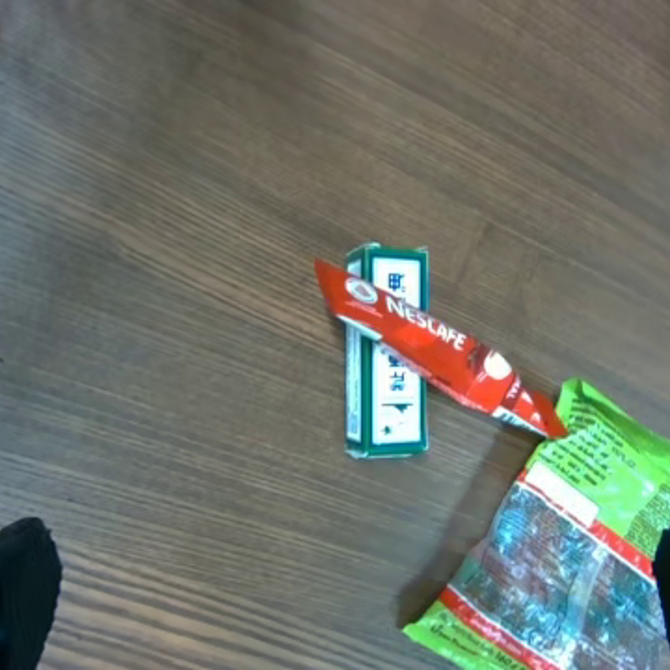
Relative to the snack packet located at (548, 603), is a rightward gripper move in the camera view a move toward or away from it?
toward
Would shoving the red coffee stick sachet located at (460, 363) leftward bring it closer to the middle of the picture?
yes
